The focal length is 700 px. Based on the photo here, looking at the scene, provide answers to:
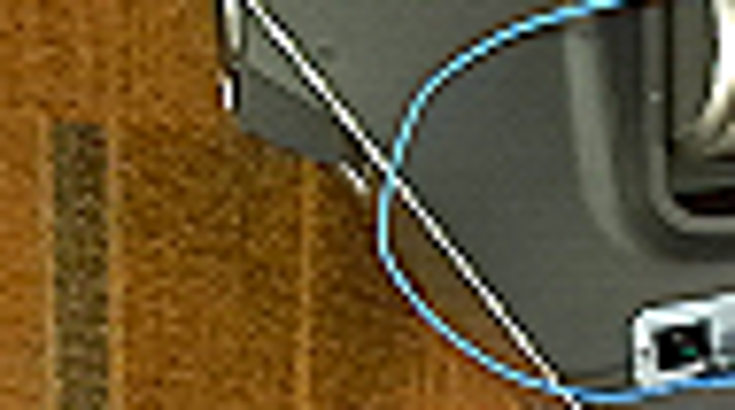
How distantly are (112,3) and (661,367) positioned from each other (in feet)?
1.77

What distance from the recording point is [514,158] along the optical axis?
1.244 ft

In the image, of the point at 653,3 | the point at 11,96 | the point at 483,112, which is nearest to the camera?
the point at 653,3

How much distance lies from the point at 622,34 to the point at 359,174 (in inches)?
7.85

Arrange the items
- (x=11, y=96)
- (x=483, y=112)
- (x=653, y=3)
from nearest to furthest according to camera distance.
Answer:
(x=653, y=3) < (x=483, y=112) < (x=11, y=96)

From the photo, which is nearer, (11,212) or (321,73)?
(321,73)

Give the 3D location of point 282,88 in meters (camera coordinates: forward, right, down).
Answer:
(0.419, -0.048, -0.067)

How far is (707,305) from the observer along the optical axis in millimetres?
398

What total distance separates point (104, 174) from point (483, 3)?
43.1 centimetres

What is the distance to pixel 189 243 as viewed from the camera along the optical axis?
2.282 ft

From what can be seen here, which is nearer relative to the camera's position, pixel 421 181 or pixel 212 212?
pixel 421 181

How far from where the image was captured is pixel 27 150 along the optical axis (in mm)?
669

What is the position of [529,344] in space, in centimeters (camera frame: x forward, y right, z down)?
(39.2, 9.3, 8.0)

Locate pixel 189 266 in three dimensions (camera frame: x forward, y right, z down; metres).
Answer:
(0.700, -0.164, 0.058)

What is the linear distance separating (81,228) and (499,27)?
465 mm

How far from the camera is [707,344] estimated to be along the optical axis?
0.40 m

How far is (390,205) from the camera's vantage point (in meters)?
0.39

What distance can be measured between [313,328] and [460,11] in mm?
429

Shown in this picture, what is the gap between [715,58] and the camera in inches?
12.29

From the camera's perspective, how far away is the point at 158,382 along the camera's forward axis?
71.9cm

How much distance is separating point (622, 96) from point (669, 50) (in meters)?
0.03

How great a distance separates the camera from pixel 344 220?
27.73 inches

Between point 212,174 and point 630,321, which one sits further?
point 212,174
